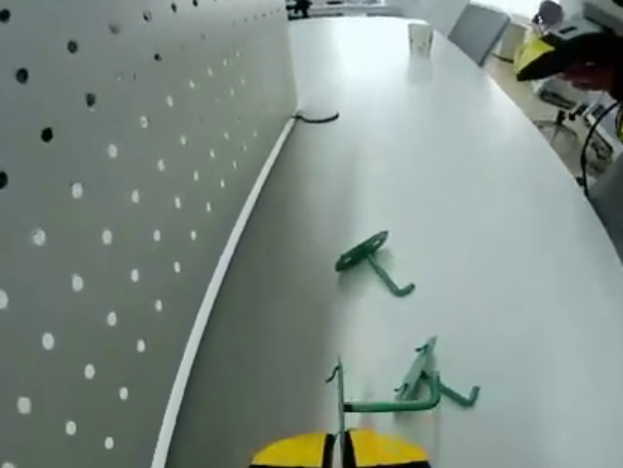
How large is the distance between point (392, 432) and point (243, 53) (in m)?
0.29

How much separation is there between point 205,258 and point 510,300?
210 mm

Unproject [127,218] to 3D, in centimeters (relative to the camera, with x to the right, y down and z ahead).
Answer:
(-8.4, -1.0, 12.8)

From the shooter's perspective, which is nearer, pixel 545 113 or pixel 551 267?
pixel 551 267

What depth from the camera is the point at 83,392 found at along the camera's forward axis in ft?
0.30

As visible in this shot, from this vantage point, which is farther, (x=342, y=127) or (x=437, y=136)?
(x=342, y=127)

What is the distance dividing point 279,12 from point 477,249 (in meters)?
0.32

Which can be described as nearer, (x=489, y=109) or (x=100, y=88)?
(x=100, y=88)

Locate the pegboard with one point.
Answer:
(42, 217)

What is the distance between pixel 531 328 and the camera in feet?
0.55

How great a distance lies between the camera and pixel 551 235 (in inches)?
8.78

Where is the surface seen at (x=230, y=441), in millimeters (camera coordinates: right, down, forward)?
(-46, 109, 141)

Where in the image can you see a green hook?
[343, 401]

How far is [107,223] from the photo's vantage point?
115mm

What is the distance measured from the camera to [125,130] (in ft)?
0.40

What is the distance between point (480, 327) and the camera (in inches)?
6.84

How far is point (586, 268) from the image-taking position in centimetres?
19.3

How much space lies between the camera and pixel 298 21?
140.6 cm

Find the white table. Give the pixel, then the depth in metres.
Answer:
(524, 262), 0.206 metres

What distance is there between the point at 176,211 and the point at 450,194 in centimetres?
22.4
